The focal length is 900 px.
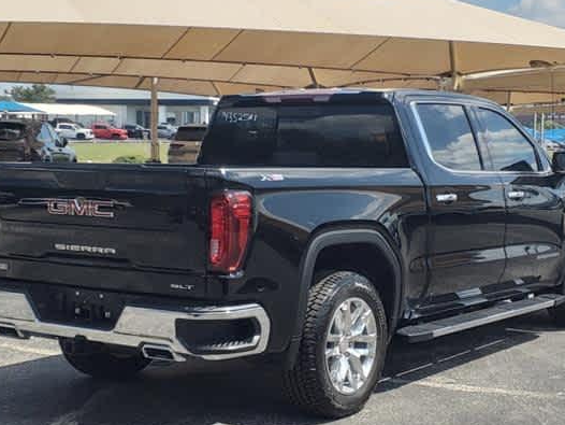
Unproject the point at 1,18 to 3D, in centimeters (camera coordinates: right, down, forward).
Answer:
(-397, -274, 1288)

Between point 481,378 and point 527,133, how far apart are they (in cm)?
207

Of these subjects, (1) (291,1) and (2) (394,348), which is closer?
(2) (394,348)

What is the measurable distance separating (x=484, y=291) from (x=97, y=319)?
282 centimetres

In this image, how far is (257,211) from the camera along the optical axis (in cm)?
450

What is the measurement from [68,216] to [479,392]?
273cm

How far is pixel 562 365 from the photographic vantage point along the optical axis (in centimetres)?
632

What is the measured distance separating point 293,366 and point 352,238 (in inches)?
30.9

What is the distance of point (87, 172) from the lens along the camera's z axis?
4.77 meters

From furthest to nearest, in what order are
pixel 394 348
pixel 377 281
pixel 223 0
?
1. pixel 223 0
2. pixel 394 348
3. pixel 377 281

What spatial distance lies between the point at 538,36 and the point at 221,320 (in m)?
13.0

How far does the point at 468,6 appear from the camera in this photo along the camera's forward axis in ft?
56.8

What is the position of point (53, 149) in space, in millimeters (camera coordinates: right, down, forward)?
(-5058, -1398, 20051)

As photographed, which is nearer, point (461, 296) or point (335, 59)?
point (461, 296)

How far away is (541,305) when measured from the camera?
6746mm

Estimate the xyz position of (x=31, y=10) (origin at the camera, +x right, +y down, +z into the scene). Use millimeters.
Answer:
(-3609, -2906, 13091)

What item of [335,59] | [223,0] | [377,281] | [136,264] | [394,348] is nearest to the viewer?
[136,264]

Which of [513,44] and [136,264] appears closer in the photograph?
[136,264]

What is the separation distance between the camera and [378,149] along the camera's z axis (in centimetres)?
589

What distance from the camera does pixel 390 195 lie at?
5.35 meters

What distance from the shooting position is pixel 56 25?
13987 mm

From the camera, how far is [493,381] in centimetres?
589

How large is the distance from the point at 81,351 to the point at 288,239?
1900 mm
